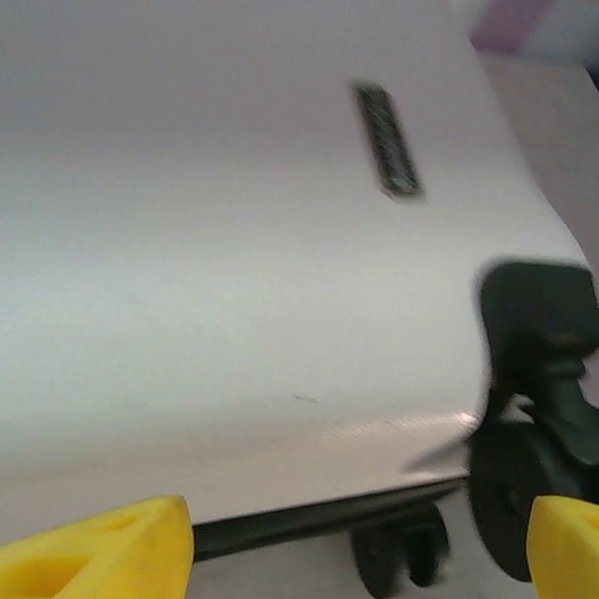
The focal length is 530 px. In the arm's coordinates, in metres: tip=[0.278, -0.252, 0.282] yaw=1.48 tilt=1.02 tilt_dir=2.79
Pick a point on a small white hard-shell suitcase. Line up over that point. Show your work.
Small white hard-shell suitcase: at (227, 221)
Going straight down, the gripper lands at: (301, 548)
Error right in the picture ≈ -0.027 m
Error up in the picture ≈ 0.085 m
Picture right, in the arm's axes = (cos(yaw), sin(yaw)) = (cos(1.48), sin(1.48)) = (0.091, 0.996)
Picture up, in the arm's axes = (-sin(yaw), cos(yaw)) = (-0.996, 0.091)
Move = error right × picture right + error up × picture up = -0.027 × (0.091, 0.996) + 0.085 × (-0.996, 0.091) = (-0.087, -0.019) m
Goal = tip + move = (0.278, -0.252) + (-0.087, -0.019) = (0.191, -0.271) m
Distance to move = √((-0.087)² + (-0.019)²) = 0.089 m
Lined up before moving (within 0.02 m)? 0.089 ≥ 0.02, so no
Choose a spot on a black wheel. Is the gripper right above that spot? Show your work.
Black wheel: at (516, 464)
Going straight down, the gripper lands at: (301, 548)
Error right in the picture ≈ 0.088 m
Error up in the picture ≈ 0.034 m
Picture right, in the arm's axes = (cos(yaw), sin(yaw)) = (cos(1.48), sin(1.48)) = (0.091, 0.996)
Picture up, in the arm's axes = (-sin(yaw), cos(yaw)) = (-0.996, 0.091)
Move = error right × picture right + error up × picture up = 0.088 × (0.091, 0.996) + 0.034 × (-0.996, 0.091) = (-0.026, 0.091) m
Goal = tip + move = (0.278, -0.252) + (-0.026, 0.091) = (0.252, -0.161) m
Distance to move = √((-0.026)² + 0.091²) = 0.095 m
Lined up (within 0.02 m)? 0.095 ≥ 0.02, so no
